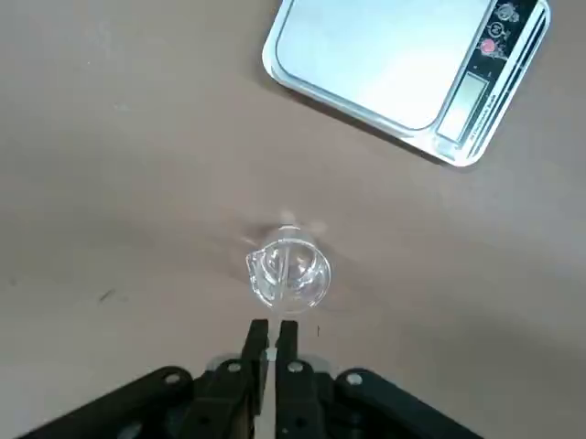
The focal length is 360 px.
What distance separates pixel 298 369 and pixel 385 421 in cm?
2.9

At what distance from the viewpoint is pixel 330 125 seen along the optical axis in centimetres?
31.2

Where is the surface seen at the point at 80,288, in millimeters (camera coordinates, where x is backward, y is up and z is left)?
(-331, -60, 201)

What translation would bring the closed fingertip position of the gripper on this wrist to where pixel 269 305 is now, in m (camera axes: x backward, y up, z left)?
(-0.159, -0.022, 0.014)

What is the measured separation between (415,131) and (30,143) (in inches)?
12.85

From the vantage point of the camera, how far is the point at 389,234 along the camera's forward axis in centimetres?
33.1

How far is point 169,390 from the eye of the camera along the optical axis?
0.098 m

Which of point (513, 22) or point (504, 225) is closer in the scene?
point (513, 22)

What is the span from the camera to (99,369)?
346 millimetres

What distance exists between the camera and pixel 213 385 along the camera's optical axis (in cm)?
9.9

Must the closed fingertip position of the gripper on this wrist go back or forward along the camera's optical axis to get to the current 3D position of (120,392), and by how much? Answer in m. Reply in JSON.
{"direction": "back", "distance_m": 0.059}

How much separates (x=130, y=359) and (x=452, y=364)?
321mm

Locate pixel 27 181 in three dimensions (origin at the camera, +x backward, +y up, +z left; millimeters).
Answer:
(-312, 38, 236)

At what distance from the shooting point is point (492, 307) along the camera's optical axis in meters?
0.348

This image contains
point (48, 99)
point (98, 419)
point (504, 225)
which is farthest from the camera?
point (504, 225)

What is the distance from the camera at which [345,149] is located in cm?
31.6

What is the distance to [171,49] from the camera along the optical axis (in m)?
0.297

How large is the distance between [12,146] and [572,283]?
0.534 m

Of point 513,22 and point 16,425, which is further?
point 16,425

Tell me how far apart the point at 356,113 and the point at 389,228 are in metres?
0.110

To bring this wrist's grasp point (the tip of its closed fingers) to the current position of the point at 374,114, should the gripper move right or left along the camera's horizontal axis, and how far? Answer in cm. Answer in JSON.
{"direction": "right", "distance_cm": 7.1}

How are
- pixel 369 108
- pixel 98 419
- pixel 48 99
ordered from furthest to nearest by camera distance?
pixel 48 99 > pixel 369 108 > pixel 98 419

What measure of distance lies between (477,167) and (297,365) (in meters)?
0.287

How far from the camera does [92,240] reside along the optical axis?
0.323 m

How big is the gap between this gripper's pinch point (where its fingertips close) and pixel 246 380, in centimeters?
5.2

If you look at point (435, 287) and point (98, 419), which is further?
point (435, 287)

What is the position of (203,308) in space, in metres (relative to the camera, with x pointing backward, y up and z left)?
(-0.338, -0.080, 0.087)
